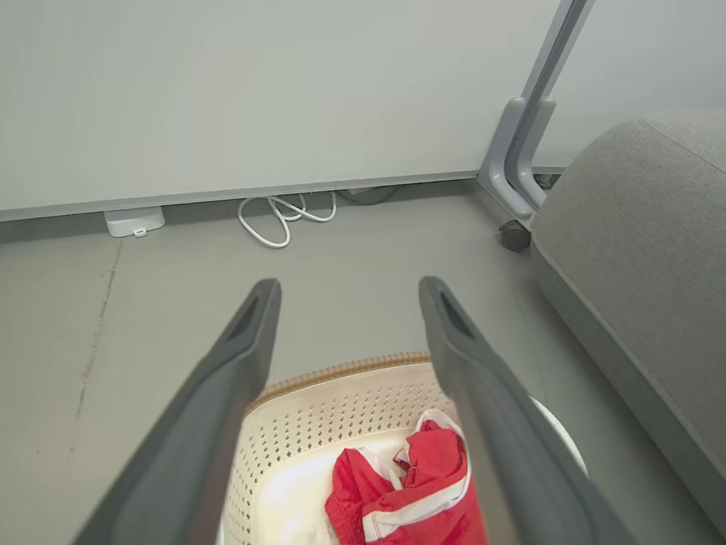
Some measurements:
[request] Measure how far the clothing @ (407, 492) and point (69, 219) are from each other.
[reply] ~72.9cm
[request] Work out which of the clothing @ (407, 492) and point (240, 253) is closer to the camera.
[reply] the clothing @ (407, 492)
[request] nearer the camera? point (134, 175) or point (425, 405)
[reply] point (425, 405)
[request] Please tell me whether point (350, 257) or the basket @ (324, 412) is farther from the camera.
[reply] point (350, 257)
[request] Using depth, how far is point (71, 271) from point (350, 257)?
[reply] ~46.2cm
[request] Compute the norm of the vector from point (425, 405) to the basket @ (324, 412).
[reply] ~12.1cm
